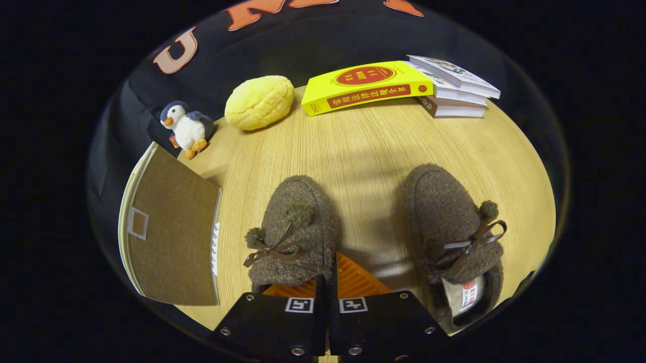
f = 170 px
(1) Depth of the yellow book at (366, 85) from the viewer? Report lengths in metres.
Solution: That's 0.234 m.
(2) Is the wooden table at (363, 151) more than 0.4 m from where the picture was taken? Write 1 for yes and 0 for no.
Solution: 0
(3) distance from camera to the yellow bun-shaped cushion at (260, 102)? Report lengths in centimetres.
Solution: Roughly 25.9 cm.
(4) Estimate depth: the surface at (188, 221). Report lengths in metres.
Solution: About 0.177 m from the camera.
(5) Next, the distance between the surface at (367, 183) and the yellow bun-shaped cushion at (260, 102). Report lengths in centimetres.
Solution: Close to 26.2 cm.
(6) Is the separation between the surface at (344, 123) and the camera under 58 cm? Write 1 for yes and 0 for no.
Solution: 1
